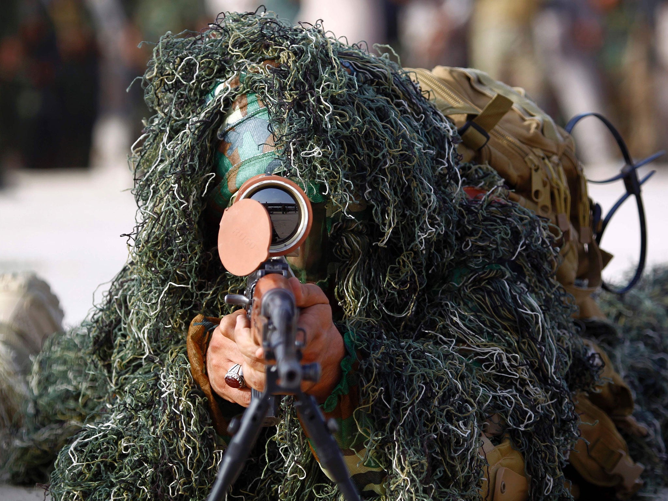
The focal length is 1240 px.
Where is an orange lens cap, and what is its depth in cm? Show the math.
Pixel: (244, 237)
Edges: (238, 276), (249, 198)
Size in pixels = √((249 - 238)² + (276 - 198)²) = 79 px
Physical size ≈ 5.7 cm
Distance from the camera = focal length × physical size / size in pixels = 1240 × 5.7 / 79 = 89.5 cm
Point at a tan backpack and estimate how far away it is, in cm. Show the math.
Pixel: (524, 164)
Edges: (446, 66), (600, 316)
Size in pixels = √((600 - 446)² + (316 - 66)²) = 294 px
Physical size ≈ 29.7 cm
Distance from the camera = focal length × physical size / size in pixels = 1240 × 29.7 / 294 = 125.3 cm
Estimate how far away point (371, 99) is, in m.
1.05
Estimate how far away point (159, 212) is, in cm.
102.9
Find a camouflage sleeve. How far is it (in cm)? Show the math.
Pixel: (201, 373)
Edges: (194, 318), (226, 443)
Size in pixels = √((226 - 194)² + (443 - 318)²) = 129 px
Physical size ≈ 10.5 cm
Distance from the camera = focal length × physical size / size in pixels = 1240 × 10.5 / 129 = 100.9 cm
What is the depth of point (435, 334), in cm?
105.0
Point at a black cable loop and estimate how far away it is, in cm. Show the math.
Pixel: (630, 190)
Edges: (604, 117), (636, 282)
Size in pixels = √((636 - 604)² + (282 - 117)²) = 168 px
Physical size ≈ 19.1 cm
Distance from the camera = focal length × physical size / size in pixels = 1240 × 19.1 / 168 = 141.0 cm
